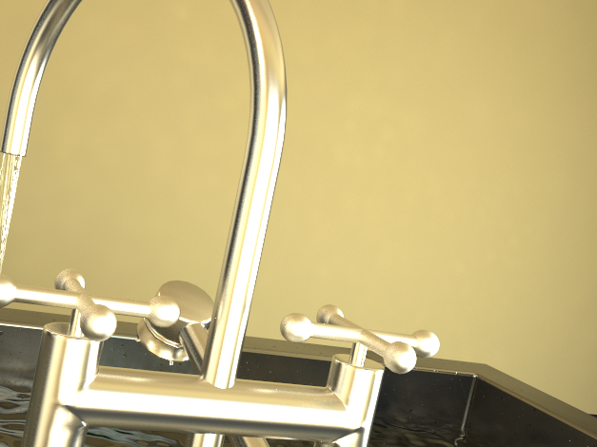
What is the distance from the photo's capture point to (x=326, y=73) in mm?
4075

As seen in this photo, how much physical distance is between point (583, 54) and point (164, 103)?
2366 millimetres

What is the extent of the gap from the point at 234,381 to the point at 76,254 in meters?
3.40

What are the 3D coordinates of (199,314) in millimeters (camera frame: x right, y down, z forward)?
(-74, 67, 624)

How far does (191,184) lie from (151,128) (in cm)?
32

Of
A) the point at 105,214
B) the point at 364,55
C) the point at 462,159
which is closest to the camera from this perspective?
the point at 105,214

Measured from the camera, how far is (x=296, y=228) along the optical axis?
163 inches

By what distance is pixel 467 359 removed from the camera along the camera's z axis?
184 inches

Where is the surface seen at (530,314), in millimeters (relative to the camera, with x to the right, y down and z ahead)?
(1297, 508, 4798)

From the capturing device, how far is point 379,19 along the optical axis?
163 inches

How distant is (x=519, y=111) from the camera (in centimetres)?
457

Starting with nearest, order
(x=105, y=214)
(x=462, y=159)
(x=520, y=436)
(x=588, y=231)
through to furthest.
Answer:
(x=520, y=436)
(x=105, y=214)
(x=462, y=159)
(x=588, y=231)

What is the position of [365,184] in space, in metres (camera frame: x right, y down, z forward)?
(0.33, -0.19, 4.25)

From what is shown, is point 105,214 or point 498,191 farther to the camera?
point 498,191

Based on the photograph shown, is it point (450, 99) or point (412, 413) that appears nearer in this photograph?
point (412, 413)

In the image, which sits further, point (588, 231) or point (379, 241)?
point (588, 231)

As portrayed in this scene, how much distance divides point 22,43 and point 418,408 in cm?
257

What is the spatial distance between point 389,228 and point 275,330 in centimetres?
79

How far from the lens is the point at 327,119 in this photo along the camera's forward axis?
4115 mm

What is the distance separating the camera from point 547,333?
16.0ft

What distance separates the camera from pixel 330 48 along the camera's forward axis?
4066 millimetres

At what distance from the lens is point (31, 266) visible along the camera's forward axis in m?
3.64

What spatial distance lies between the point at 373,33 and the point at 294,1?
45 cm
